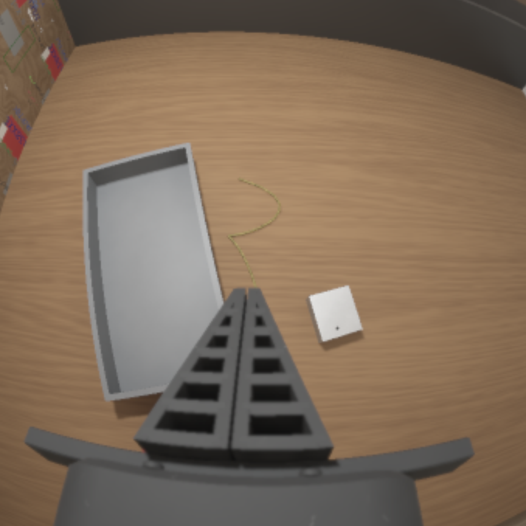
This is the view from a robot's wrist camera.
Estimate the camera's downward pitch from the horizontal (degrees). 72
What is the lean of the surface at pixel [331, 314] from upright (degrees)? 90
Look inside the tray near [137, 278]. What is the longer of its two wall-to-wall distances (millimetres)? 308
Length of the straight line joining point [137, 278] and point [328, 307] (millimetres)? 254
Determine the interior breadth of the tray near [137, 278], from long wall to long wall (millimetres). 153
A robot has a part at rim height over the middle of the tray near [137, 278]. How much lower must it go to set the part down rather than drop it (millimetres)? 39
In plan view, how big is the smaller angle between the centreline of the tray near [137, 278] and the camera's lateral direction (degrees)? 75
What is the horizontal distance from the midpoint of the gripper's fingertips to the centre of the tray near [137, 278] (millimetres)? 162
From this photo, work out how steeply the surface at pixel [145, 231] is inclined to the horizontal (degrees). 0
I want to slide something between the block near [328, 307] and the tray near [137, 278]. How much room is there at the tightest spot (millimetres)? 105
